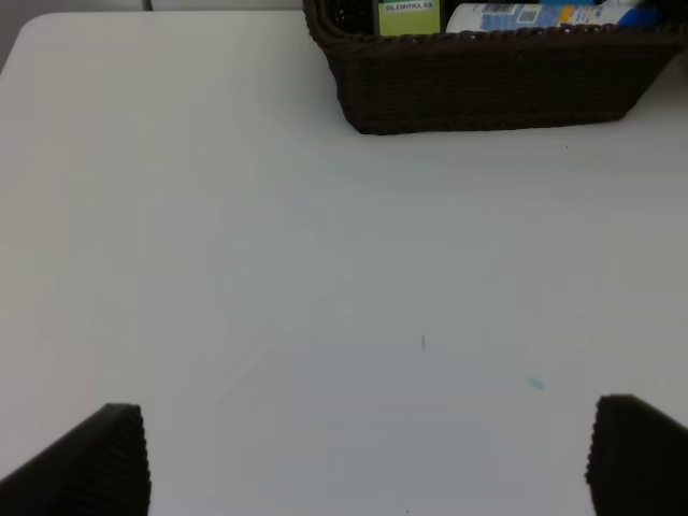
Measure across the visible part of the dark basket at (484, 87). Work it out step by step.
True size ≈ 26.7 cm
Edge pixels: (328, 64), (648, 87)
Size in pixels = sqrt((648 - 328)^2 + (87 - 64)^2) = 321 px
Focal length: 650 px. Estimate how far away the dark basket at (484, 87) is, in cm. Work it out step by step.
Distance from the camera = focal length * true size / size in pixels = 650 * 26.7 / 321 = 54.1 cm
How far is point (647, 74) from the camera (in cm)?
53.4
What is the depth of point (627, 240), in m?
0.512
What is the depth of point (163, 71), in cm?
62.7
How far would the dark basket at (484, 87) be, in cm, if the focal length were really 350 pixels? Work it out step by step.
Distance from the camera = focal length * true size / size in pixels = 350 * 26.7 / 321 = 29.1 cm
